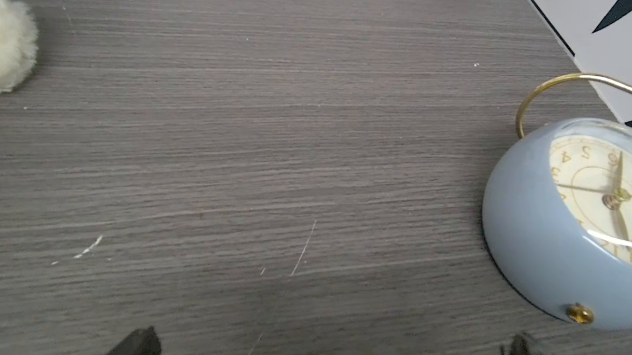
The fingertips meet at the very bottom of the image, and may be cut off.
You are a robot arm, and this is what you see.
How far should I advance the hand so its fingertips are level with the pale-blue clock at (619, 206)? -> Approx. 6.0 centimetres.
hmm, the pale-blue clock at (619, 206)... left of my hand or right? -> Right.
